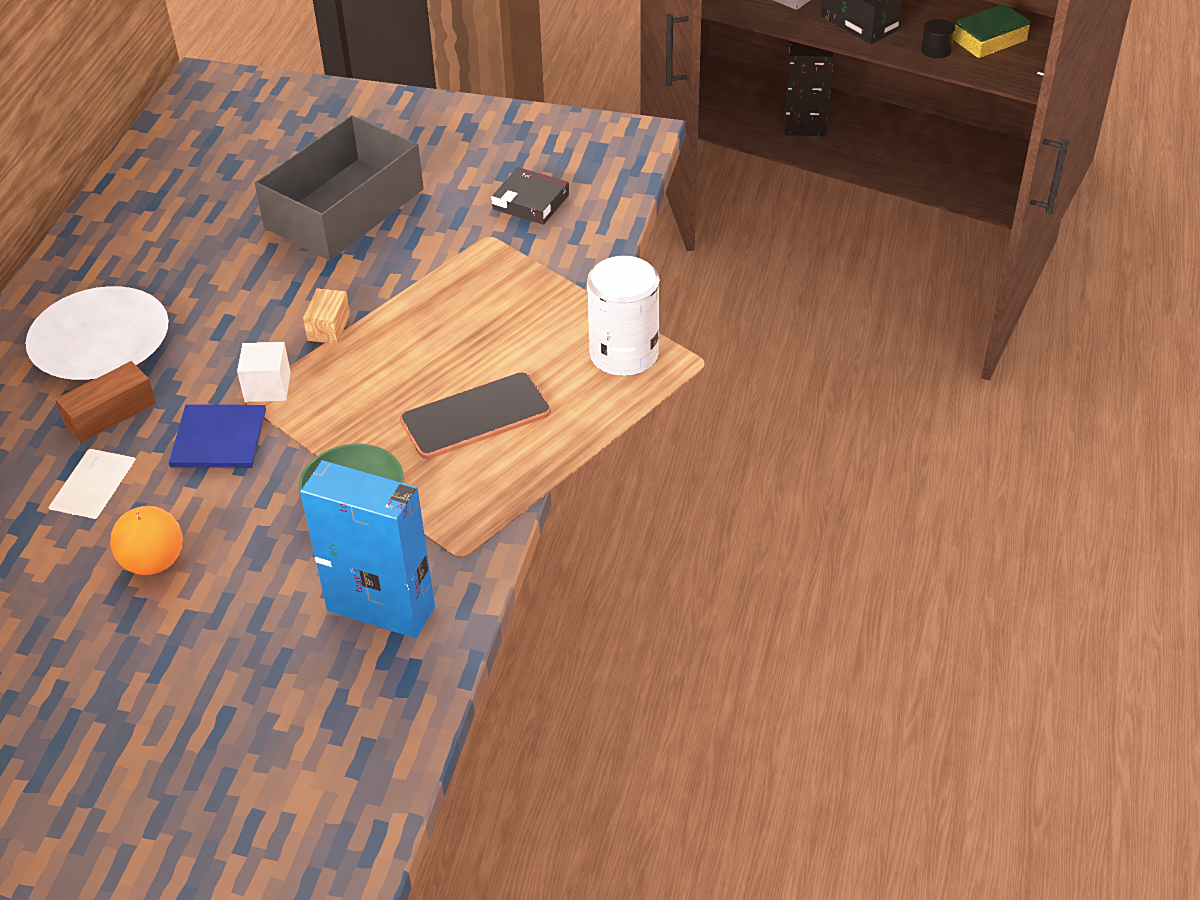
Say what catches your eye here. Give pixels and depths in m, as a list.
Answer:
- tile (218, 436): 1.665 m
- plate (96, 332): 1.790 m

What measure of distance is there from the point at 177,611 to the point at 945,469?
135.8cm

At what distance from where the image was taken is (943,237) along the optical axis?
9.506ft

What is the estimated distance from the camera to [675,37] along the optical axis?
2698 millimetres

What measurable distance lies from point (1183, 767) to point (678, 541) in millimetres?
761

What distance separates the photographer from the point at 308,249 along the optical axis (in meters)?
1.889

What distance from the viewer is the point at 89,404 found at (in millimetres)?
1663

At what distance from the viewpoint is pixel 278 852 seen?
1339mm

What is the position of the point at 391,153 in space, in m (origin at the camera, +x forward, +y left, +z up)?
(1.959, 0.252, 0.358)

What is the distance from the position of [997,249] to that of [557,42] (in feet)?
3.468

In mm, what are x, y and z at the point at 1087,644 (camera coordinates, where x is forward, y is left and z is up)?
(2263, -680, -271)

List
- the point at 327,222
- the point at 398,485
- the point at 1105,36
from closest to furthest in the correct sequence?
the point at 398,485
the point at 327,222
the point at 1105,36

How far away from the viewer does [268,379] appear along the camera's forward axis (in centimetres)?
168.8

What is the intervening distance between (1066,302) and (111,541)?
1799 millimetres

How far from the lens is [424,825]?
135.5 cm

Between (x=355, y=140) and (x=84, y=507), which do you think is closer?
(x=84, y=507)

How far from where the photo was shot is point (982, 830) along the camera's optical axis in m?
2.062

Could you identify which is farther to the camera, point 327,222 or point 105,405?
point 327,222
